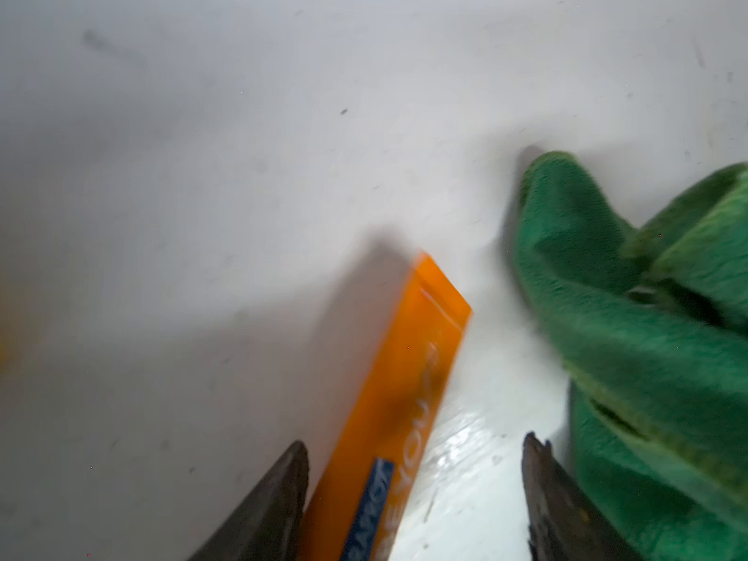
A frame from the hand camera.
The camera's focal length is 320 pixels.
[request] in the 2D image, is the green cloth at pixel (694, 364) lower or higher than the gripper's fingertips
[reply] higher
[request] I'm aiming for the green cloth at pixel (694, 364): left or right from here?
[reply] right
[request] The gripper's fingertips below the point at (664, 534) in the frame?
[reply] no
